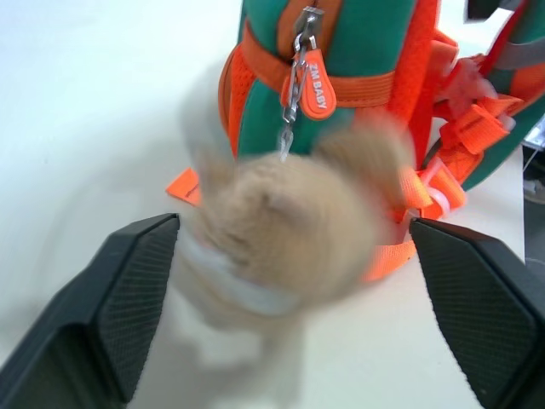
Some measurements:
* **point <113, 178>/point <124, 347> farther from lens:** point <113, 178>
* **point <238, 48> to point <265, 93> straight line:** 1 inch
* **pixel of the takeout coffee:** not in view
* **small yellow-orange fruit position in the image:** no small yellow-orange fruit in view
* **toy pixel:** <290, 230>
